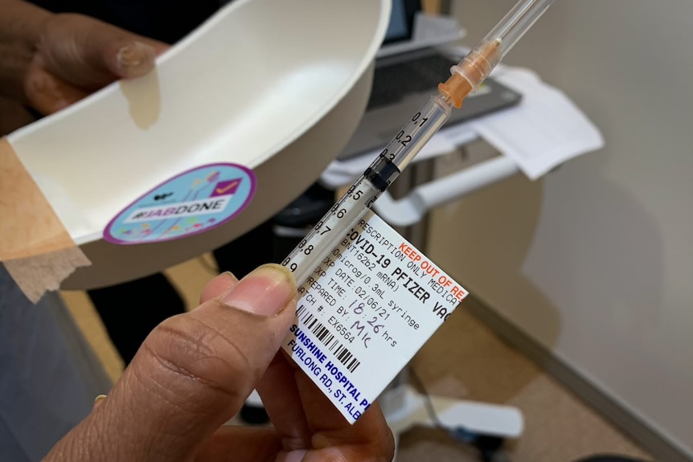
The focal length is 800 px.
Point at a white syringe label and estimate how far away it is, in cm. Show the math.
Position in the image: (367, 314)
Opposite edges: (322, 391), (408, 242)
Size in pixels = sqrt((408 - 322)^2 + (391 - 242)^2) = 172 px
Physical size ≈ 3.9 cm
Distance from the camera = focal length * physical size / size in pixels = 800 * 3.9 / 172 = 18.1 cm
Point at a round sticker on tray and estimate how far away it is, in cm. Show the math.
Position in the image: (184, 206)
Opposite edges: (104, 238), (253, 178)
Size in pixels = sqrt((253 - 104)^2 + (238 - 178)^2) = 161 px
Physical size ≈ 4.8 cm
Distance from the camera = focal length * physical size / size in pixels = 800 * 4.8 / 161 = 23.9 cm
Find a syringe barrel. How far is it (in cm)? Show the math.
Position in the image: (416, 132)
Opposite edges: (379, 169), (446, 98)
Size in pixels = sqrt((446 - 379)^2 + (169 - 98)^2) = 98 px
Physical size ≈ 2.3 cm
Distance from the camera = focal length * physical size / size in pixels = 800 * 2.3 / 98 = 18.8 cm
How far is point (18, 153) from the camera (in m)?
0.267
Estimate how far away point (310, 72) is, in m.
0.333
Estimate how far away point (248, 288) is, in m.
0.177
